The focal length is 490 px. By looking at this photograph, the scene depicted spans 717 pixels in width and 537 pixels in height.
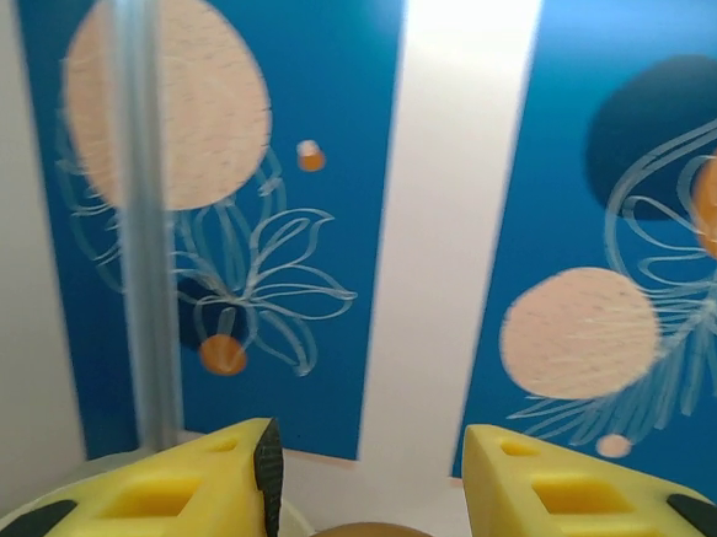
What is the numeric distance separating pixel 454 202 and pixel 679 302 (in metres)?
0.268

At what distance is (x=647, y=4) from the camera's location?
1.401ft

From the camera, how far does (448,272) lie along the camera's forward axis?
542mm

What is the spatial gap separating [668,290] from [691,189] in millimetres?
109

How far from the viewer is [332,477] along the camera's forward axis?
0.666 m

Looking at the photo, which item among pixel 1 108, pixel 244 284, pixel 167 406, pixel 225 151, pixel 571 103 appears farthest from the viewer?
pixel 167 406

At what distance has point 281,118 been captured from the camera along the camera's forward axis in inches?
20.13

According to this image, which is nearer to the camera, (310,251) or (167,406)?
(310,251)

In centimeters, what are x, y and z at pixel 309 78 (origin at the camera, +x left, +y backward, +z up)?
(5.0, -49.3, 19.5)

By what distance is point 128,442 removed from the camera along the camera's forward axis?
2.009ft

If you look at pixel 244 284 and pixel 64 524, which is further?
pixel 244 284

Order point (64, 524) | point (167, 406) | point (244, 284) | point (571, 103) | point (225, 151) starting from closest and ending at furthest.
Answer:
point (64, 524) < point (571, 103) < point (225, 151) < point (244, 284) < point (167, 406)

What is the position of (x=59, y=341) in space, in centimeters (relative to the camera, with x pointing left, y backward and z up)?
(28.8, -46.6, -7.0)

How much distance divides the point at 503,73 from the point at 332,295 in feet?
0.984

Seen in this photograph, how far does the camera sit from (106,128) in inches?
19.15

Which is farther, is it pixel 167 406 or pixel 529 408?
pixel 167 406

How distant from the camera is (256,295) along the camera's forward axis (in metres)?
0.587

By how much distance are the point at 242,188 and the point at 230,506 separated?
508 millimetres

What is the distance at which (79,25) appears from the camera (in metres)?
0.430

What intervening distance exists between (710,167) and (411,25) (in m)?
0.324

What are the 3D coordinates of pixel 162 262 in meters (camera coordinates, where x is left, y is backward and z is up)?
(0.234, -0.580, 0.007)

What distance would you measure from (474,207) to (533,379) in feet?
0.731

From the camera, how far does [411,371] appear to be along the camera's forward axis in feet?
1.942
